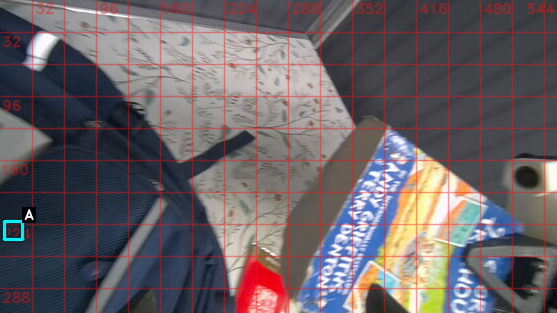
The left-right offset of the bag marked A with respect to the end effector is 0.188 metres to the left.
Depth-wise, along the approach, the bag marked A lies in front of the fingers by 0.082 metres.
